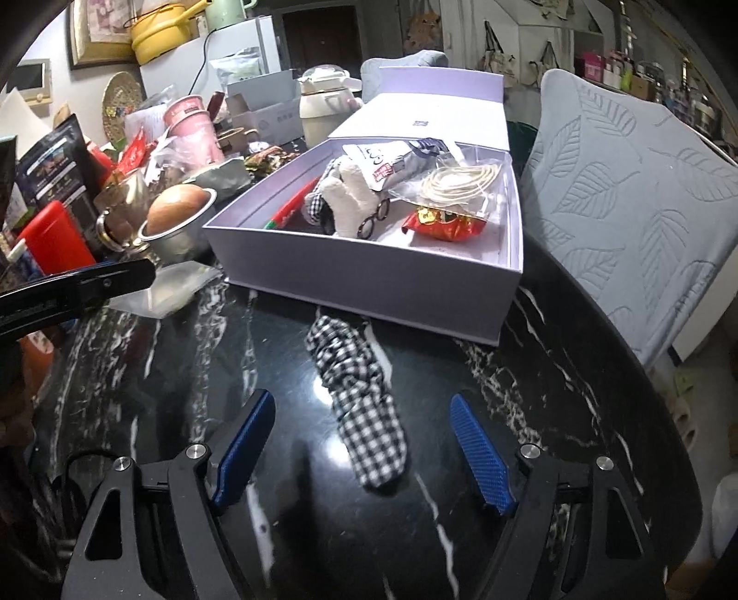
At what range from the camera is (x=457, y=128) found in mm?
279

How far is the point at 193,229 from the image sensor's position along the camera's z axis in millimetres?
228

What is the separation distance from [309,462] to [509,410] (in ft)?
0.358

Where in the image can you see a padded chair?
(646, 222)

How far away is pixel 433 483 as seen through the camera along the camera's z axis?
0.379 feet

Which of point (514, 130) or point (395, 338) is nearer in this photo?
point (395, 338)

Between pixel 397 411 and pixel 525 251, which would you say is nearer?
pixel 397 411

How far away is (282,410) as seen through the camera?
5.87 inches

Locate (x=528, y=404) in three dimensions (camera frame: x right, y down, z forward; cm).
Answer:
(9.2, 5.0, 13.4)

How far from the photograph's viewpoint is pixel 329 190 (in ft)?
0.655

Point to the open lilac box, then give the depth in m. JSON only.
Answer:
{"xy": [369, 273], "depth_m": 0.158}

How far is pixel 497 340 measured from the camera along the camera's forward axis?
159 mm

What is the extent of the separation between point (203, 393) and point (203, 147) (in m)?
0.418

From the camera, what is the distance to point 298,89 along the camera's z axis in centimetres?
54.2

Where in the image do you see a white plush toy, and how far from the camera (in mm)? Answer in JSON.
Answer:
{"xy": [353, 201], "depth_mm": 212}

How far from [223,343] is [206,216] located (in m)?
0.137

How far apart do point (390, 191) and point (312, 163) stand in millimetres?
127

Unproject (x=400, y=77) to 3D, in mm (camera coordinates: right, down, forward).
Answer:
(65, -422, 372)

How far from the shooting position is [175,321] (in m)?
0.206

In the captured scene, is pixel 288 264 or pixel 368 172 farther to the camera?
pixel 368 172
